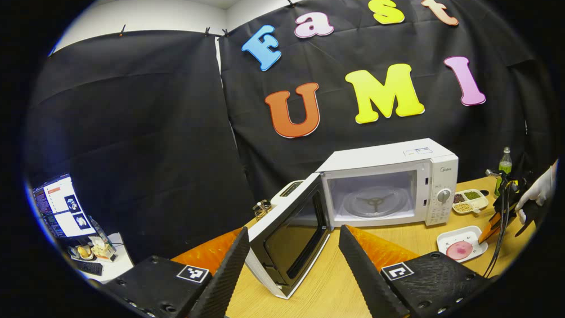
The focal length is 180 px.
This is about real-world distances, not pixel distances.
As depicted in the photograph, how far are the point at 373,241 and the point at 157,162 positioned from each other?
95.8cm

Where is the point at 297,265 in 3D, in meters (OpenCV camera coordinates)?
(0.029, 0.285, 0.355)

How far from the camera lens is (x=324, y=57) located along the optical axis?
0.766m

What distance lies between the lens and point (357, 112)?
0.771m

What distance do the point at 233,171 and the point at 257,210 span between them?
0.421m

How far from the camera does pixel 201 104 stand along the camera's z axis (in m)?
0.908

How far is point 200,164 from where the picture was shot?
2.981 feet

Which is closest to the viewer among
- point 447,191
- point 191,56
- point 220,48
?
point 447,191

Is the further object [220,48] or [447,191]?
[220,48]

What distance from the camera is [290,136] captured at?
3.054 ft

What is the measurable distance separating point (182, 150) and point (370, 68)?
3.461ft

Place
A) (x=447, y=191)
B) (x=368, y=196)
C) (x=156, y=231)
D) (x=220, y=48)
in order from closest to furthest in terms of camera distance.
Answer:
(x=447, y=191) → (x=368, y=196) → (x=156, y=231) → (x=220, y=48)

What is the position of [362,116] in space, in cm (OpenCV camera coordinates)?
(37.5, -22.5, 76.4)

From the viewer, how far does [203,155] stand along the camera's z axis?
924 millimetres

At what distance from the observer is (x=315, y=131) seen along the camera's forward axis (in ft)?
2.881

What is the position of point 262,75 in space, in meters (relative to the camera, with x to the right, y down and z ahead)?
(-0.123, -0.537, 0.924)

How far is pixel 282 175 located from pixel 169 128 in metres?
0.689

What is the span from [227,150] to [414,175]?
0.925m

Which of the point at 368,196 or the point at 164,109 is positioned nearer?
the point at 368,196

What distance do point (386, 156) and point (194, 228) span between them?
3.256ft

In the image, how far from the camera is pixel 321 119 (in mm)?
853

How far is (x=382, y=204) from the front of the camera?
0.527 metres

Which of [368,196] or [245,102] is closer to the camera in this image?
[368,196]
